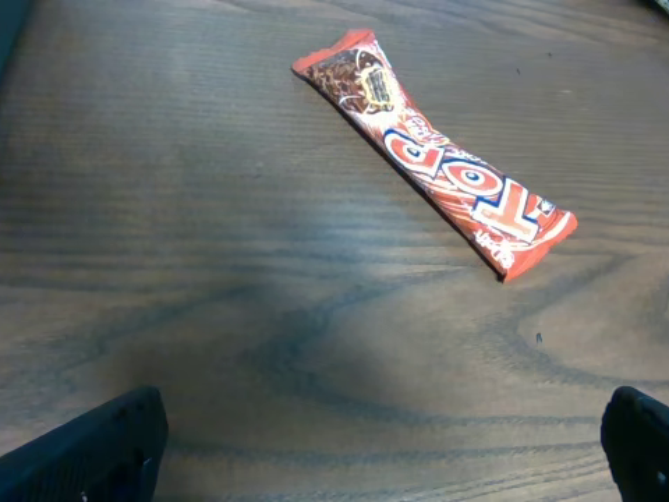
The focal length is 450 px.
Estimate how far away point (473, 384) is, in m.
0.21
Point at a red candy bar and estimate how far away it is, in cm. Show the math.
Position in the image: (441, 176)
Edge pixels: (334, 44), (545, 254)
Apparent span = √((545 - 334)² + (254 - 44)²) = 298 px
Physical span ≈ 16.5 cm
Depth = focal length × physical span / apparent span = 450 × 16.5 / 298 = 24.9 cm
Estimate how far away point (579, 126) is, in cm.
30.6
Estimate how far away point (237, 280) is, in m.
0.20
